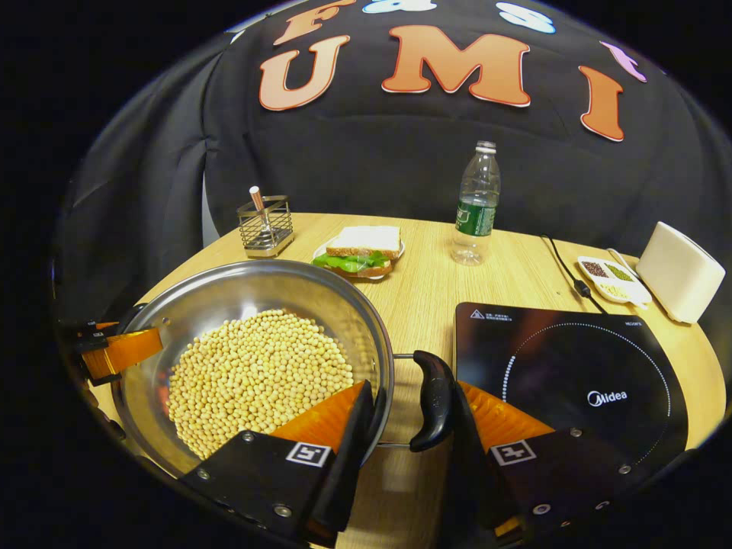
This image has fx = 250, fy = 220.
**For this image, determine the depth of the spot at pixel (x=323, y=278). Use centimeters.**
23.5

**What's the depth to the spot at pixel (x=479, y=401), in centimeters?**
10.3

**How far does the spot at pixel (x=581, y=272) lie from the point of view of this shot, in centimeters?**
33.6

